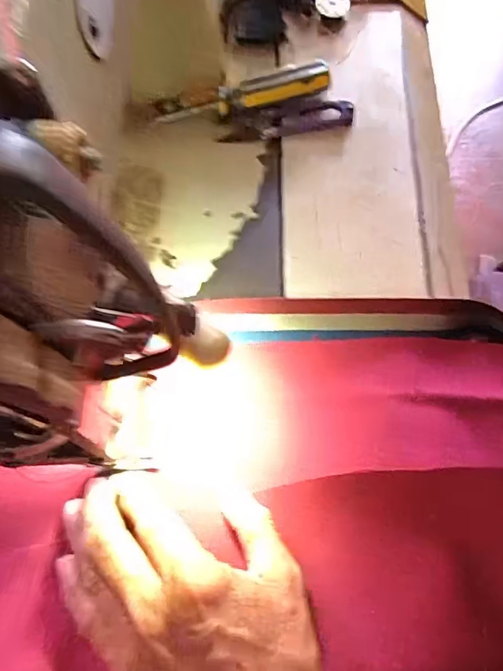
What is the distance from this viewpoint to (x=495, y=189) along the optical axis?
1.197 meters

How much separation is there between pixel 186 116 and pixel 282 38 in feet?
0.345

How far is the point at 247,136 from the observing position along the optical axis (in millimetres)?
376

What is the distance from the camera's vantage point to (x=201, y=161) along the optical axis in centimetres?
37.5

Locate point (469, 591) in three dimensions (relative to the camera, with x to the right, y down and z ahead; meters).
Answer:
(0.103, 0.120, 0.227)

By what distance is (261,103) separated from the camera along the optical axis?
368mm

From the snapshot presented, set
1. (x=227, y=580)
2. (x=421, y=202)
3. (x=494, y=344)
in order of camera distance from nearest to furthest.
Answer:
(x=227, y=580) < (x=494, y=344) < (x=421, y=202)

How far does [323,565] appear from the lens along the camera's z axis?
0.832ft

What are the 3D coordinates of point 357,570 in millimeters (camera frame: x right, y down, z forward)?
(54, 116, 245)

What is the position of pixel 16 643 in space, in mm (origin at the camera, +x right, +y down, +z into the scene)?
(-109, 146, 252)

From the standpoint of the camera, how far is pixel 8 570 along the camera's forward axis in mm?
278

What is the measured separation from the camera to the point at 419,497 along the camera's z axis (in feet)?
0.810

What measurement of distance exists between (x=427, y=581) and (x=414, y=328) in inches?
5.46

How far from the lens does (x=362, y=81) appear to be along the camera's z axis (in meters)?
0.371

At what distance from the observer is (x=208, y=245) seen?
347 mm

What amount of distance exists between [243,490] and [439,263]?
18.6cm

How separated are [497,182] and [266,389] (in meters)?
1.166

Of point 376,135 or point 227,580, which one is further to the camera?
point 376,135

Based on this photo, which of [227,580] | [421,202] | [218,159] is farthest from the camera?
[218,159]

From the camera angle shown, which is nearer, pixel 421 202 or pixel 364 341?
pixel 364 341

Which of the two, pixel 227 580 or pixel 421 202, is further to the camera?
pixel 421 202

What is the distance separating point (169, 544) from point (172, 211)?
22.2 centimetres

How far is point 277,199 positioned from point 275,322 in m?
0.098
